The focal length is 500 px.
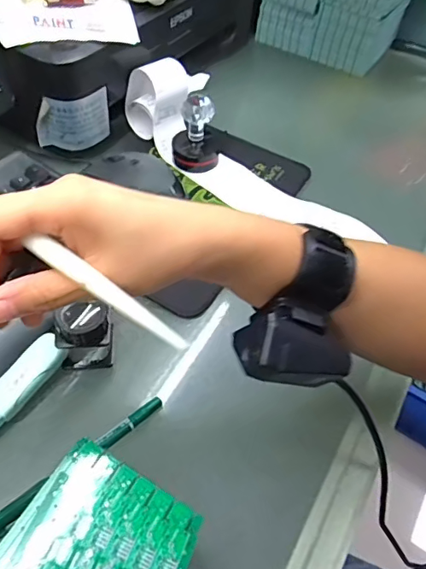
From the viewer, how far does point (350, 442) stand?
379 millimetres

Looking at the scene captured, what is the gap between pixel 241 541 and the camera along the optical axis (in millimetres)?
341

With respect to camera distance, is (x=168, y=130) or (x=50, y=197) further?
(x=168, y=130)

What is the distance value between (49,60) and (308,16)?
400 millimetres

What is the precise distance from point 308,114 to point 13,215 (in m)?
0.65

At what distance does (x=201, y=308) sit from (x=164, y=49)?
1.124ft

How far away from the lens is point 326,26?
68.3 centimetres

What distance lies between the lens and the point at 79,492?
29.4 cm

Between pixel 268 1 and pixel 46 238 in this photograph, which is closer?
pixel 46 238

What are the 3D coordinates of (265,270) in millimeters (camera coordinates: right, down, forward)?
(29, -8, 277)

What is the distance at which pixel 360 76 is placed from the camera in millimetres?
705

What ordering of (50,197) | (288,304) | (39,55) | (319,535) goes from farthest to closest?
(39,55), (319,535), (288,304), (50,197)

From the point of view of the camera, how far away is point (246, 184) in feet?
1.79

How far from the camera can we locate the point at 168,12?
558 millimetres

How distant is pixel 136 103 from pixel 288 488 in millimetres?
415

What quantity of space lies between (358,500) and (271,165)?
13.84 inches

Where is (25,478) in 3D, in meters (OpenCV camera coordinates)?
(-0.133, 0.136, 0.357)

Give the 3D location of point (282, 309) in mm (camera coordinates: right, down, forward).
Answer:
(40, 14, 293)

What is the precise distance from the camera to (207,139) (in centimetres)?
56.8

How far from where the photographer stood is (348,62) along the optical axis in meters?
0.70

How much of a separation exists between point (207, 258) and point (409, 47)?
2.149 feet

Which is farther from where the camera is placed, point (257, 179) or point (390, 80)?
point (390, 80)

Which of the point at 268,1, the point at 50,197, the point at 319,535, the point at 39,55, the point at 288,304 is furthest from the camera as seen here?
the point at 268,1
